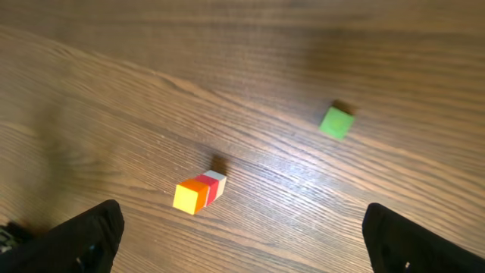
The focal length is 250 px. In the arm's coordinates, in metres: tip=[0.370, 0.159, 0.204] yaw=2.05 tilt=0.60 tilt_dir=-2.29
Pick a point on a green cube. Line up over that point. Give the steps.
Green cube: at (337, 121)
Going straight down, the gripper lands at: (300, 154)
Error right in the picture ≈ 0.041 m
Error up in the picture ≈ 0.038 m
Picture right, in the arm's axes = (cos(yaw), sin(yaw)) = (cos(2.05), sin(2.05)) = (-0.461, 0.887)
Picture up, in the arm's axes = (-sin(yaw), cos(yaw)) = (-0.887, -0.461)
Move = error right × picture right + error up × picture up = 0.041 × (-0.461, 0.887) + 0.038 × (-0.887, -0.461) = (-0.053, 0.019) m
New position = tip + move = (0.370, 0.159) + (-0.053, 0.019) = (0.317, 0.178) m
Length of the move = √((-0.053)² + 0.019²) = 0.056 m
Already lined up (within 0.02 m)? 0.056 ≥ 0.02, so no
